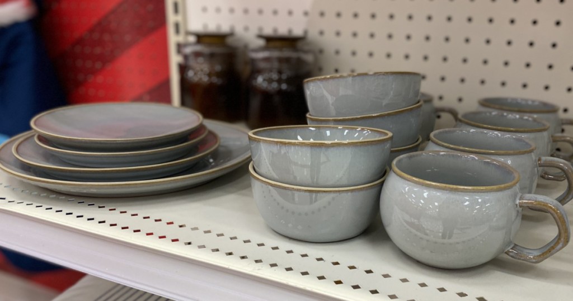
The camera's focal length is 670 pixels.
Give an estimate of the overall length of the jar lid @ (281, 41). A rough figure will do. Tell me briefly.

That's around 3 in.

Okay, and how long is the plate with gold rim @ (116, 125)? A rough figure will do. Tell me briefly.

I'd say 9 in.

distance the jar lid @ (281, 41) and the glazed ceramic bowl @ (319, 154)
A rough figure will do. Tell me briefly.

approx 16 in

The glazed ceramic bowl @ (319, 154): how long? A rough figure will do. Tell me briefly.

I'd guess 5 in.

